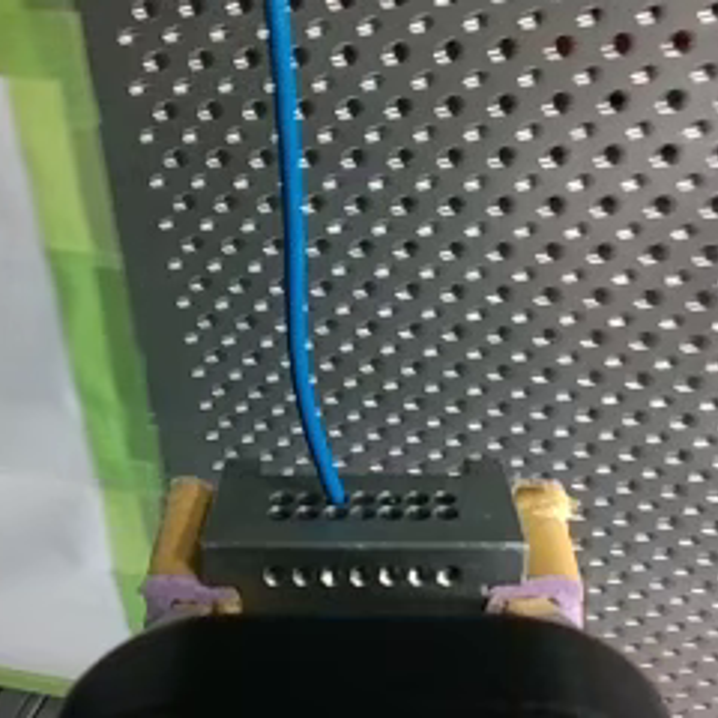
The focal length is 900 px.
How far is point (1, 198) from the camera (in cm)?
43.0
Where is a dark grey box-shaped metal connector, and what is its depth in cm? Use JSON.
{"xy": [405, 551], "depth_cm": 11.4}
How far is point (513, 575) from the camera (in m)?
0.12
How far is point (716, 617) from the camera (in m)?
0.46
